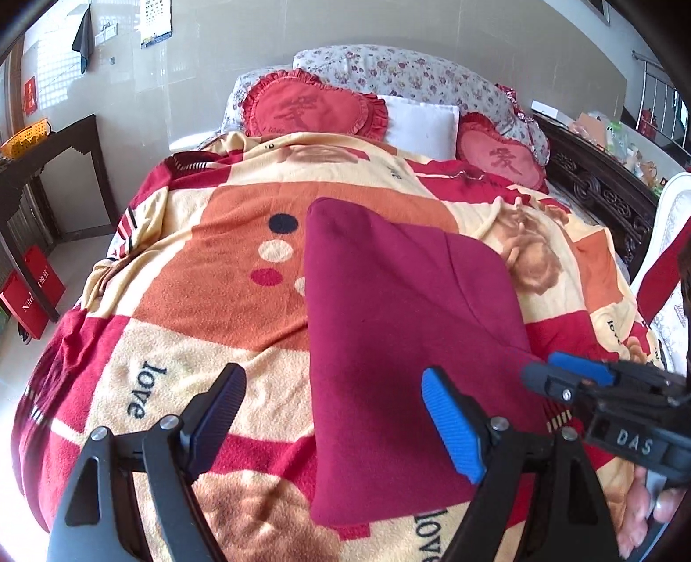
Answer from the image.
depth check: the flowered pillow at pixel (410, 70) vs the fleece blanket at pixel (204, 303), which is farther In this photo, of the flowered pillow at pixel (410, 70) and the fleece blanket at pixel (204, 303), the more distant one is the flowered pillow.
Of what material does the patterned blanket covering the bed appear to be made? Soft fleece fabric
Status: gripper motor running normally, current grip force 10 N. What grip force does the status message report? The status message reports a grip force of 10 N.
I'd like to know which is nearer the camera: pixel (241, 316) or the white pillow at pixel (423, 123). Looking at pixel (241, 316) and the white pillow at pixel (423, 123), what sits nearer the lens is pixel (241, 316).
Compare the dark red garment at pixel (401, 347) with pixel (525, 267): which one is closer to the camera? In this photo, of the dark red garment at pixel (401, 347) and pixel (525, 267), the one closer to the camera is the dark red garment at pixel (401, 347).
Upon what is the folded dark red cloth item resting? It is resting on the patterned blanket that covers the bed.
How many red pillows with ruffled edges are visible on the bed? There are two red pillows with ruffled edges.
